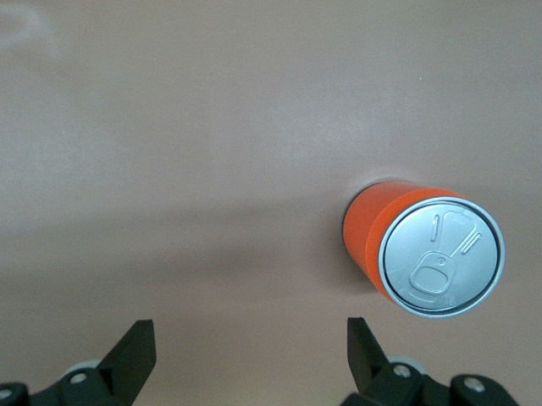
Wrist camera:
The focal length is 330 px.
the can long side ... 9.8 inches
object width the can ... 6.5 inches
